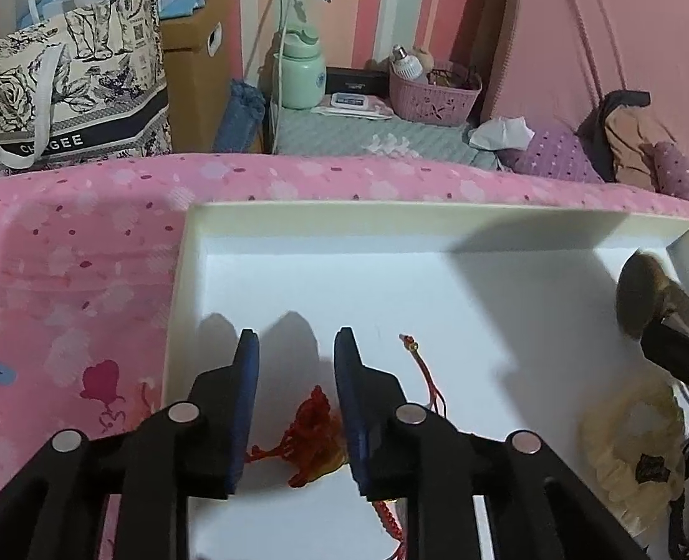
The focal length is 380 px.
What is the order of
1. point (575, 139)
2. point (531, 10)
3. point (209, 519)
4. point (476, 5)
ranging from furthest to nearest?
point (575, 139), point (476, 5), point (531, 10), point (209, 519)

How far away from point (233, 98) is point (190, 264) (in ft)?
2.456

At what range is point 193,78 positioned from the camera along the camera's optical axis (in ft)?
1.585

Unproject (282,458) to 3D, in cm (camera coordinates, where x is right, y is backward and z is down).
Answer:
(-2.0, -12.6, 6.4)

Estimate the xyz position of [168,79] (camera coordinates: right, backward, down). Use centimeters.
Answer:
(-25.0, -46.2, -29.1)

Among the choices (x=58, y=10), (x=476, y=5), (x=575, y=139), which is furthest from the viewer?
(x=575, y=139)

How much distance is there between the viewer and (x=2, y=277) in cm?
13.1

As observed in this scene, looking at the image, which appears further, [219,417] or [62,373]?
[62,373]

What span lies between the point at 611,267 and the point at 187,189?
25.3 cm

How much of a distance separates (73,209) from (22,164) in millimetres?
280

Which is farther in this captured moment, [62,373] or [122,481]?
[62,373]

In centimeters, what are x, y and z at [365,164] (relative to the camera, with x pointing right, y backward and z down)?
(1.3, -20.6, -6.3)

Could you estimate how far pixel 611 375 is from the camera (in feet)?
0.533

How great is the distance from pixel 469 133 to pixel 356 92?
0.263m

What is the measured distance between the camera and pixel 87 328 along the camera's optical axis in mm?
135

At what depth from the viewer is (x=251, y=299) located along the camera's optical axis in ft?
0.511

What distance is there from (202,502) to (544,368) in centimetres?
15.3

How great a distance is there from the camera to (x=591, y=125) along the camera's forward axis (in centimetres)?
72.4

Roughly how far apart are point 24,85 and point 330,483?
46.6 cm

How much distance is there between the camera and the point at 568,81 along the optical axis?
656 millimetres

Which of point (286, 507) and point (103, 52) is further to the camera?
point (103, 52)

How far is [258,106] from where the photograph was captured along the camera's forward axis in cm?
75.1

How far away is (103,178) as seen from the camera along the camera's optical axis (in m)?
0.177
